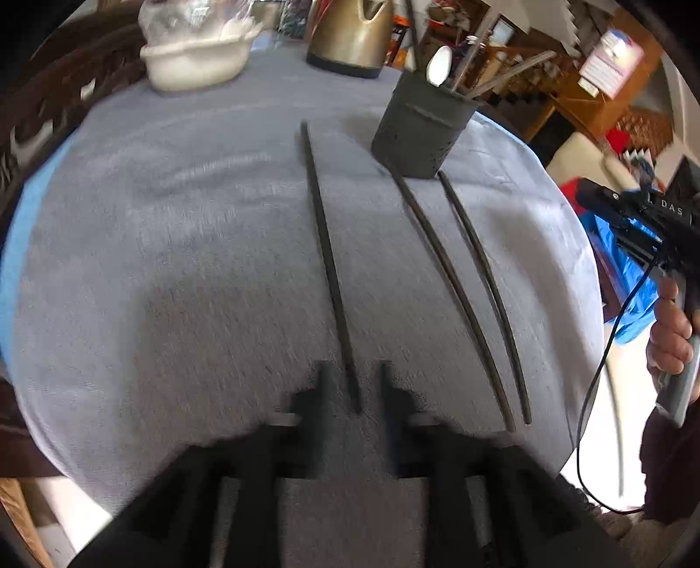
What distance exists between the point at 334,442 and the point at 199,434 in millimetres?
66

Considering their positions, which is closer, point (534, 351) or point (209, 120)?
point (534, 351)

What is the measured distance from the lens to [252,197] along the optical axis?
17.0 centimetres

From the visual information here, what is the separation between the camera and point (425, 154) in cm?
18.8

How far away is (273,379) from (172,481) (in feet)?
0.257

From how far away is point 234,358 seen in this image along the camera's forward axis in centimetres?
12.3

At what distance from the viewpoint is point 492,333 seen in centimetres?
17.5

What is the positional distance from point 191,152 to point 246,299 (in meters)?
0.154

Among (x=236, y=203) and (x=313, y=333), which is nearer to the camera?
(x=313, y=333)

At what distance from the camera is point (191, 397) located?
0.108m

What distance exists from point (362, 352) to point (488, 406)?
9.3 cm

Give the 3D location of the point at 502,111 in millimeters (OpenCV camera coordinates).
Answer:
(1688, -2083, 2060)

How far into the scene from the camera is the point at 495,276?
204 mm

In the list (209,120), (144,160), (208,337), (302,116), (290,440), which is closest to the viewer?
(290,440)

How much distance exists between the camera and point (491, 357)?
0.543 ft

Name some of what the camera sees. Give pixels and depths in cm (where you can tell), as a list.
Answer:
- white spoon (439, 66)
- table (175, 227): 14.3 cm
- cup (422, 127): 16.8 cm

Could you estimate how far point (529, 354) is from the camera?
7.03 inches

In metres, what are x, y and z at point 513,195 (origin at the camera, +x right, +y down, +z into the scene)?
(0.223, -0.143, 0.296)
